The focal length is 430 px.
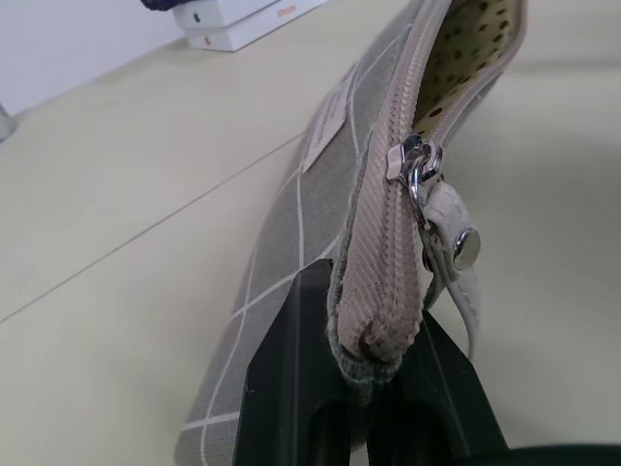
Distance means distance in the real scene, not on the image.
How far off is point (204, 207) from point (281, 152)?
0.065 meters

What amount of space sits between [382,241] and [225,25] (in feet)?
1.571

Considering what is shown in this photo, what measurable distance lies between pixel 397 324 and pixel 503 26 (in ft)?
0.326

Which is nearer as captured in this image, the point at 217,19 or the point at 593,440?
the point at 593,440

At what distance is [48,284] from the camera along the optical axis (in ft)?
0.788

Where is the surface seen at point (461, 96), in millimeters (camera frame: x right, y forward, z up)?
(35, 102, 32)

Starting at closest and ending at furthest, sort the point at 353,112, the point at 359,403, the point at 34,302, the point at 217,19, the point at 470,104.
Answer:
the point at 359,403, the point at 470,104, the point at 353,112, the point at 34,302, the point at 217,19

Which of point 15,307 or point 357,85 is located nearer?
point 357,85

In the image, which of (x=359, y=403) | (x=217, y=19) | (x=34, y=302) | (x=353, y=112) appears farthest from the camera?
(x=217, y=19)

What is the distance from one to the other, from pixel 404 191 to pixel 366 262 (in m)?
0.015

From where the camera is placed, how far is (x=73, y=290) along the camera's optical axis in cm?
22.9

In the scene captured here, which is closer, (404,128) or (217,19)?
(404,128)

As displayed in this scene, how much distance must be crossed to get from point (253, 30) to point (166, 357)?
1.402ft

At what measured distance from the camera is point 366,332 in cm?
6.0

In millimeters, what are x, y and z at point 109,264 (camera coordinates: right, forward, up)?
(-114, 240, -18)

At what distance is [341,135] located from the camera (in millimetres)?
140

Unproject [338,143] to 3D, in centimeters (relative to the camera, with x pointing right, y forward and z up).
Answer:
(0.9, 13.9, 2.9)

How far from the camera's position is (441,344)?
0.066 meters

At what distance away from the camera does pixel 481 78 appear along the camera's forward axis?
106 mm

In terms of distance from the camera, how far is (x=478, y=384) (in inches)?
2.43

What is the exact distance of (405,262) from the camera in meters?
0.064

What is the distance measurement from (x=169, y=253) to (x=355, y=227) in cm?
18.4

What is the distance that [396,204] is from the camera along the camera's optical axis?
7.0cm
